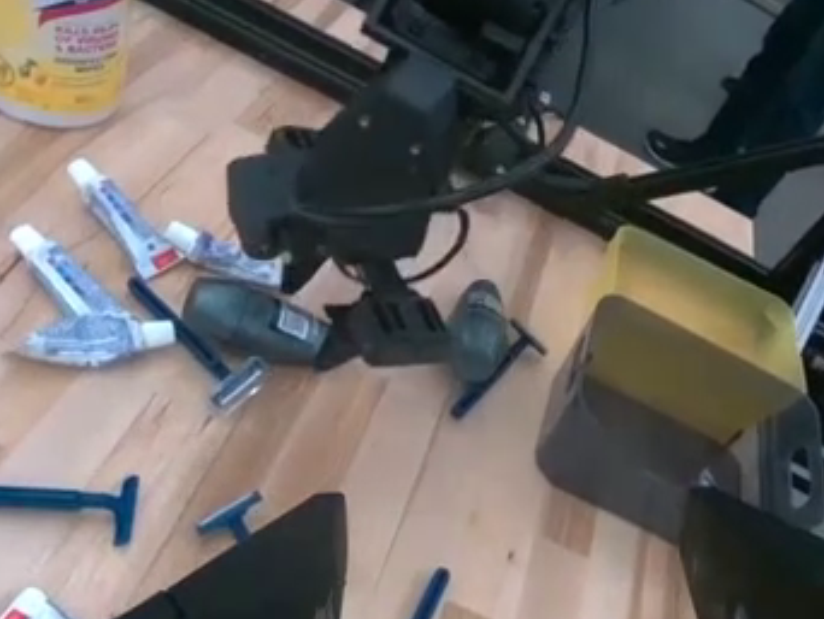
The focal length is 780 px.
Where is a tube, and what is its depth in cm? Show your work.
Location: (114, 208)
Endpoints: (69, 163), (162, 268)
Apparent size = √((162 − 69)² + (268 − 163)²) = 140 px
True size ≈ 10.2 cm
Distance = focal length × true size ÷ apparent size = 780 × 10.2 ÷ 140 = 56.8 cm
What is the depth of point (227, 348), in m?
0.527
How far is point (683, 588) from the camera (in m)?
0.560
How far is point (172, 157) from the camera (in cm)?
63.1
